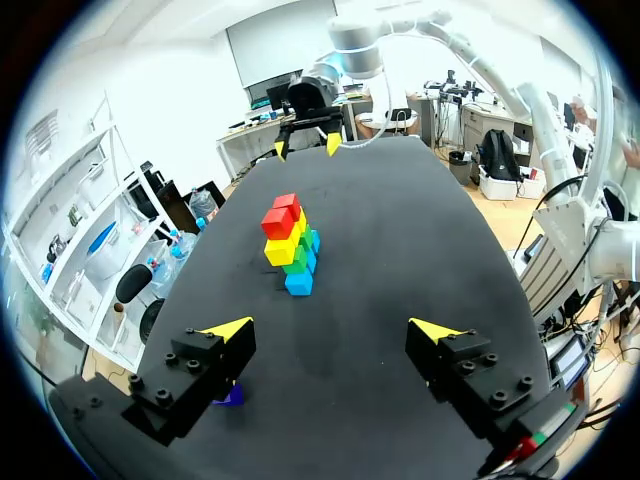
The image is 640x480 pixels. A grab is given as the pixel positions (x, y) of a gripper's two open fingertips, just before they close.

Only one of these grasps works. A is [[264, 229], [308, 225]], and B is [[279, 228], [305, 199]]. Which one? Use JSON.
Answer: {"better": "A", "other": "finger_hits_object"}

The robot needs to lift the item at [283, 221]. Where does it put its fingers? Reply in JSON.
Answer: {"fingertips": [[259, 242], [307, 208]]}

